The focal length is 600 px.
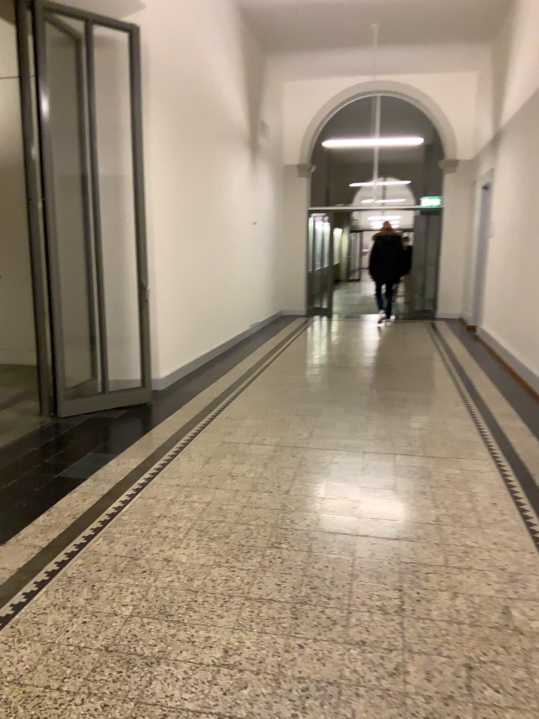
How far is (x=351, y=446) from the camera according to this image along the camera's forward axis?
4113 mm

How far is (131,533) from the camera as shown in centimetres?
287

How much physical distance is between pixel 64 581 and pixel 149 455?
1.50 m

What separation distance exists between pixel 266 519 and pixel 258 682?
3.79 feet

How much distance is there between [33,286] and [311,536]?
3.02 m

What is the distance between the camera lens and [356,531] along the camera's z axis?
290cm

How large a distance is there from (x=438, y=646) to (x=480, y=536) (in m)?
0.90

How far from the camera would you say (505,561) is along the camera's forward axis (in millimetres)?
2617

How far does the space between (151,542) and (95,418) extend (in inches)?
85.0

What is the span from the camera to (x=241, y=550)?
8.92ft

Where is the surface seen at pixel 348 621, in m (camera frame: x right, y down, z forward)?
(0.29, 0.99, 2.21)

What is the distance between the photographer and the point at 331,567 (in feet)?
8.45

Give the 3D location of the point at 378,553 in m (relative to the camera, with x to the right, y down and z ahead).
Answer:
(0.50, 0.91, 2.69)

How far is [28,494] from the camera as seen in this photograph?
328 cm

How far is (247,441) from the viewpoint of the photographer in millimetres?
4242

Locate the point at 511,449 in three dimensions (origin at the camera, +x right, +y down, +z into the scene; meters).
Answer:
(1.65, 0.66, 4.06)

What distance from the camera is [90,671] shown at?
194cm

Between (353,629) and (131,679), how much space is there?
79 cm
